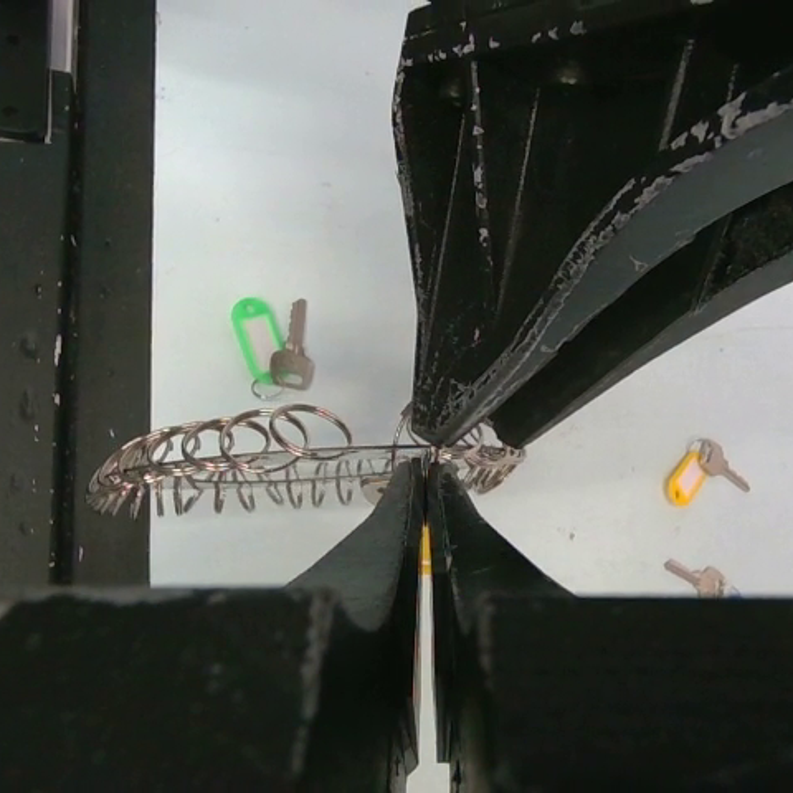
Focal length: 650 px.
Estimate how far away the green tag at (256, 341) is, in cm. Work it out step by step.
Physical size ≈ 2.3 cm
Edge pixels: (240, 348), (280, 333)
Apparent size = √((280 - 240)² + (348 - 333)²) = 43 px
Depth = focal length × physical size / apparent size = 650 × 2.3 / 43 = 34.8 cm
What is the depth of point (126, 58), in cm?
35.8
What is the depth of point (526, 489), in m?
0.41
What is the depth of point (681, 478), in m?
0.45
